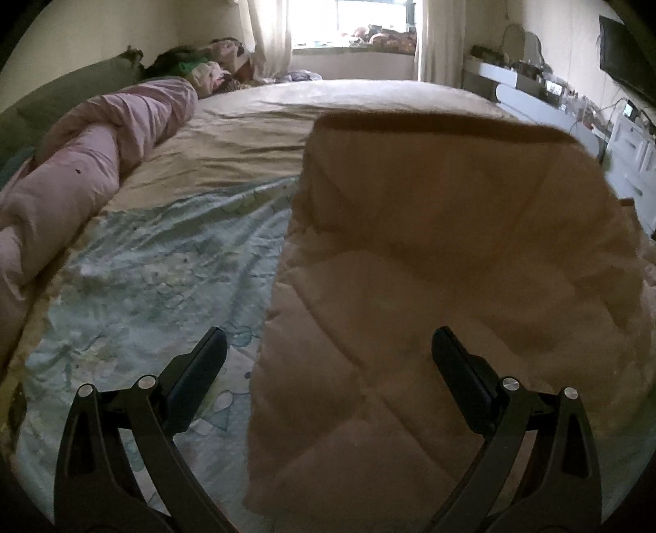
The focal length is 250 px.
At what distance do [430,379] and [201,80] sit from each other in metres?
1.787

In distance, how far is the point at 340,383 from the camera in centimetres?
10.6

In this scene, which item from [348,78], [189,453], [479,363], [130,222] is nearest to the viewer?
[479,363]

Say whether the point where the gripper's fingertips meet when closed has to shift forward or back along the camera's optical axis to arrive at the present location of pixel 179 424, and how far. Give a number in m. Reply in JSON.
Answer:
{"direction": "back", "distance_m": 0.075}

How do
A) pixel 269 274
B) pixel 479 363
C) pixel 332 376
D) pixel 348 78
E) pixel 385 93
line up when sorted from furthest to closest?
pixel 348 78
pixel 385 93
pixel 269 274
pixel 332 376
pixel 479 363

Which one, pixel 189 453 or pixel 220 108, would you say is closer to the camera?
pixel 189 453

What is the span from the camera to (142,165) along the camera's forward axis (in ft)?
1.828

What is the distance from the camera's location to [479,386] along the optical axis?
6.3cm

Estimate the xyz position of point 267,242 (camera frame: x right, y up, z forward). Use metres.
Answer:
(-0.073, 0.022, 0.302)

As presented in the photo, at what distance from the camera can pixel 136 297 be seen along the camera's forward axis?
0.857 feet

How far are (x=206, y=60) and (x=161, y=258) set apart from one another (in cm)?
170.7

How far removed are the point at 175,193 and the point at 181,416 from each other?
463 millimetres

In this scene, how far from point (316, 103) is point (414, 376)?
2.836 feet

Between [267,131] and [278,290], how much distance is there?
0.569 m

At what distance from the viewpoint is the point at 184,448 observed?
142mm

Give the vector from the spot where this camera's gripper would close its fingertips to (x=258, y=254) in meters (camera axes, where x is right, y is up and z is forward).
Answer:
(-0.080, 0.042, 0.159)

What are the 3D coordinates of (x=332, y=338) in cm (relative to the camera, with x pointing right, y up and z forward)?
(0.3, -3.9, 12.2)

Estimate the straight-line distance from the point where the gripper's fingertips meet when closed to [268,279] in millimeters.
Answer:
150

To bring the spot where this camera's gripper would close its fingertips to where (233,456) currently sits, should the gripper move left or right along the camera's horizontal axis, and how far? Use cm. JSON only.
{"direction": "left", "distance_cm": 7.2}

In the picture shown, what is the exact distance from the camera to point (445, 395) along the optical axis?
93mm

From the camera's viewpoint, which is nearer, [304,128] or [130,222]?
[130,222]

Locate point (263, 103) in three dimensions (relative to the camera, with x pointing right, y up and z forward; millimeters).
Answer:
(-253, 621, 834)

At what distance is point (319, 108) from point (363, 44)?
1967mm

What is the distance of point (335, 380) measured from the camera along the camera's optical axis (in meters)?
0.107

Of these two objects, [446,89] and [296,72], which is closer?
[446,89]

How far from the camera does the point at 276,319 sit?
0.136 metres

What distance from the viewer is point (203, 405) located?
173 mm
